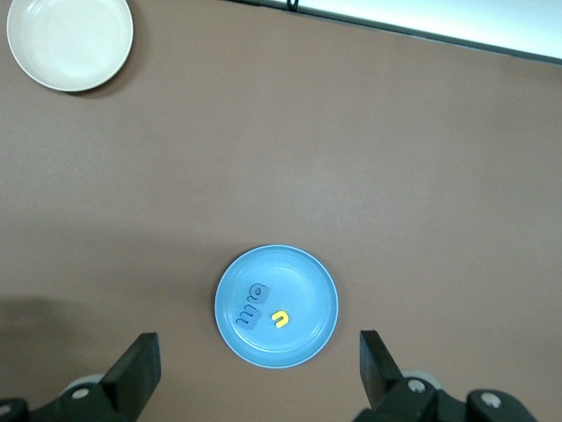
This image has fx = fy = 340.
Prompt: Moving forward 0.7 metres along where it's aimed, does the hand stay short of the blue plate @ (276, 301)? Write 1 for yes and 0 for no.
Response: 0

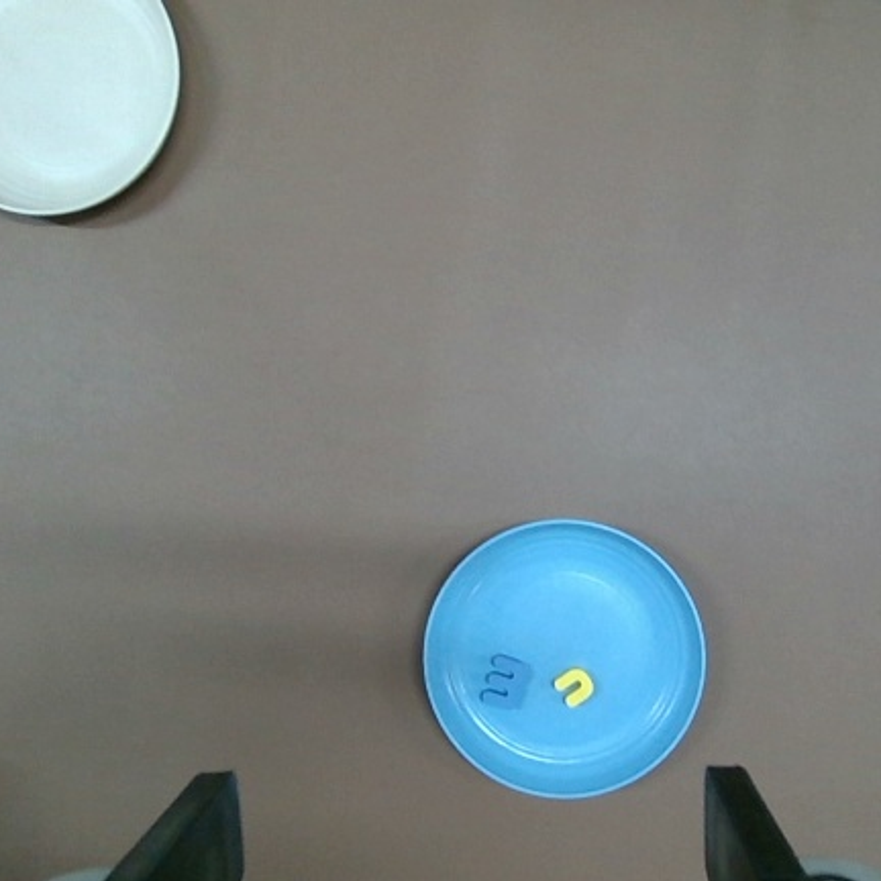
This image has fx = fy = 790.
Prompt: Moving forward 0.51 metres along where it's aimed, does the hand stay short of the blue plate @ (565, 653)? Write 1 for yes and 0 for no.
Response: 0

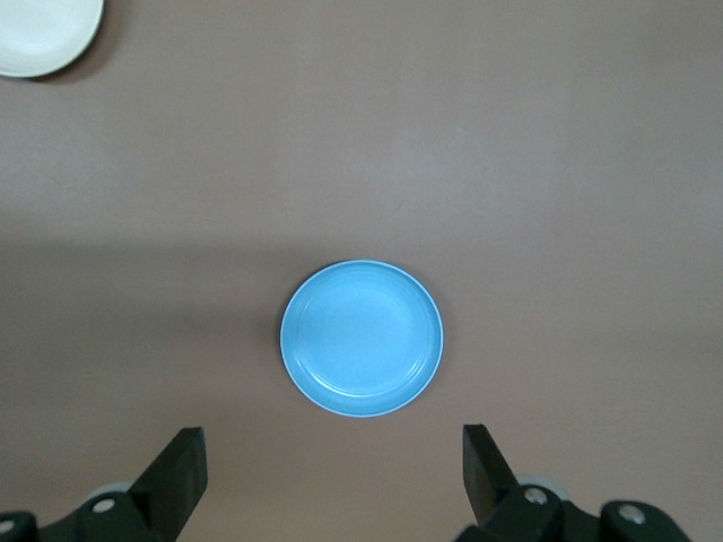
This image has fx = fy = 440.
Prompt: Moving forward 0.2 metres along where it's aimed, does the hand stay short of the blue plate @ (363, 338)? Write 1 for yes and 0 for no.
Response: 1

